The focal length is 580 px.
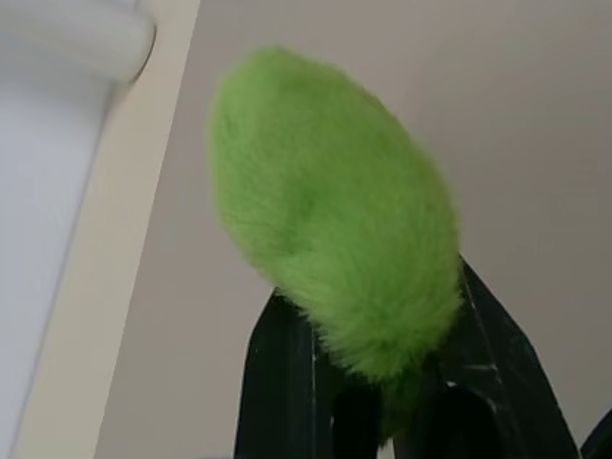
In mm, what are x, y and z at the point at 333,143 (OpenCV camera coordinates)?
(3, -10, 67)

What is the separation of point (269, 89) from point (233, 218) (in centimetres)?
1.6

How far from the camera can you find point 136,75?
0.56m

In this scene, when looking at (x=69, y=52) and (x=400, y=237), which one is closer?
(x=400, y=237)

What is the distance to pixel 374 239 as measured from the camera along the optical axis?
0.207 ft

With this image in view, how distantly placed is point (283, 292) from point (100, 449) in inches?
14.55

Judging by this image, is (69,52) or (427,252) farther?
(69,52)

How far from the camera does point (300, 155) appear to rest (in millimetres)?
66

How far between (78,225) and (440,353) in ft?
1.81

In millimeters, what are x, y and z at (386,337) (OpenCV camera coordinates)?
(8, 11, 62)

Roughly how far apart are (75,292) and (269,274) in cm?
49.4

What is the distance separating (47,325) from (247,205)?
1.755ft

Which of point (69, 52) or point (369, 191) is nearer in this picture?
point (369, 191)

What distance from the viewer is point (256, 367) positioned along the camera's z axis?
0.204 ft

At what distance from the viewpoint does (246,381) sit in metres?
0.06

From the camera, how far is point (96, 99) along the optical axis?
0.58 metres

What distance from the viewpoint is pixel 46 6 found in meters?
0.48

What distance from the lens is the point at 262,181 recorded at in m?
0.07

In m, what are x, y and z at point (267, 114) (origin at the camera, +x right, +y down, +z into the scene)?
(-0.005, -0.014, 0.068)

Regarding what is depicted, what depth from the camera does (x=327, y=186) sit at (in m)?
0.07

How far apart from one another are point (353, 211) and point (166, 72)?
0.46 metres
